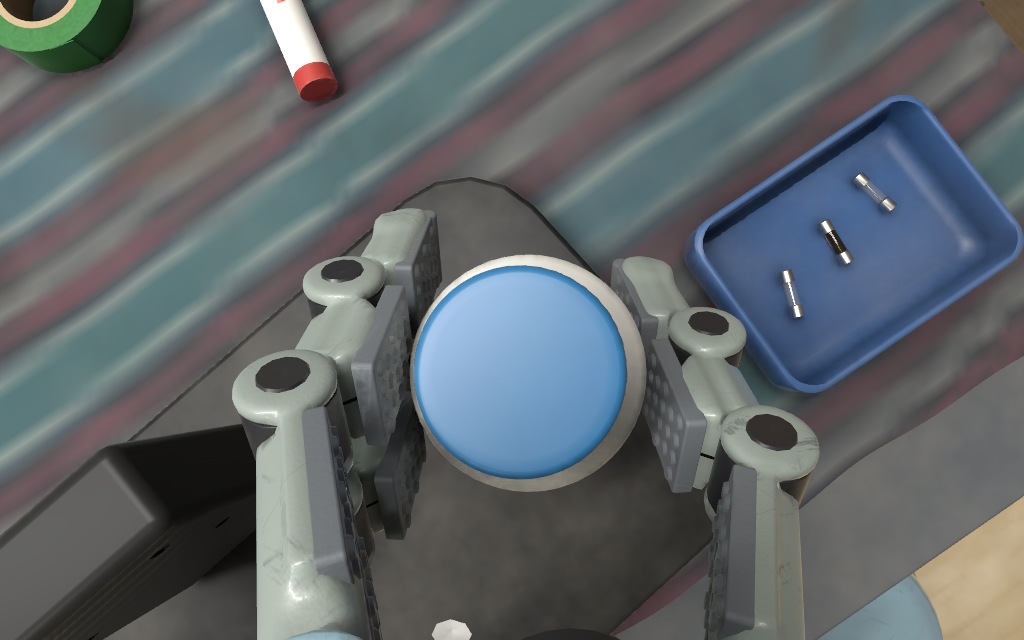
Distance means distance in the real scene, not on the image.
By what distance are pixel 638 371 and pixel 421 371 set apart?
47 millimetres

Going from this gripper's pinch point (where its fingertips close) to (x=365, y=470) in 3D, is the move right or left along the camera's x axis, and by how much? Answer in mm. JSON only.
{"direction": "left", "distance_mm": 30}

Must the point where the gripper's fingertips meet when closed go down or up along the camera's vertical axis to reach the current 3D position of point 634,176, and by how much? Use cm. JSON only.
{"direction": "up", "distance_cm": 6.1}

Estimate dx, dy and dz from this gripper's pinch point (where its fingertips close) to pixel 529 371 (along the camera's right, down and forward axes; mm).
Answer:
(-2, 9, -73)

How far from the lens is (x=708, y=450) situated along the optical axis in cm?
10.7

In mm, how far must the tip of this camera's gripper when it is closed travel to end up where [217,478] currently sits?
96

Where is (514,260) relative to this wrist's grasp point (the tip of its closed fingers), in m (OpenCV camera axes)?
(-0.003, -0.008, -0.034)

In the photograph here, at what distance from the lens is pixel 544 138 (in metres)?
0.28

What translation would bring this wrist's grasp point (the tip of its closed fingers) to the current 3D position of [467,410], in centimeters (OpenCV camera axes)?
(-0.9, 1.3, -7.3)

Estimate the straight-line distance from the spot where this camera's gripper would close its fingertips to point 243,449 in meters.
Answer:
0.10

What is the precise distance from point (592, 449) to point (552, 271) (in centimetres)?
2.2

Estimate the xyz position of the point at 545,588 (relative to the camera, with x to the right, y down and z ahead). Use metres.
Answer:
(0.013, 0.107, 0.246)

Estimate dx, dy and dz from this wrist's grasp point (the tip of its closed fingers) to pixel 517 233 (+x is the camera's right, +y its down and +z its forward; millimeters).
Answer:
(-1, -34, 114)

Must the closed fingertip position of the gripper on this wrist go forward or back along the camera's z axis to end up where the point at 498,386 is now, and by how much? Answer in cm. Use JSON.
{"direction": "back", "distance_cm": 7.3}

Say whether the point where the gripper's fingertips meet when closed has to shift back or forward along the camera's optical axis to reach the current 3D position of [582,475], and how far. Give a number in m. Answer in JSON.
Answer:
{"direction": "back", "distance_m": 0.037}

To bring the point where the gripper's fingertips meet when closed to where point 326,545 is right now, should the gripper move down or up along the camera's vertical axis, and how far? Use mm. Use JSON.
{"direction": "down", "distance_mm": 28}

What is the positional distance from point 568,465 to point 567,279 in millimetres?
22

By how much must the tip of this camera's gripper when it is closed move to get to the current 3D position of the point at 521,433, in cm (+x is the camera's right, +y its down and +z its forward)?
(-0.3, 1.6, -7.3)

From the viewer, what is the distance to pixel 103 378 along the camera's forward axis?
274 millimetres

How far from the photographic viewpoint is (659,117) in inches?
10.82
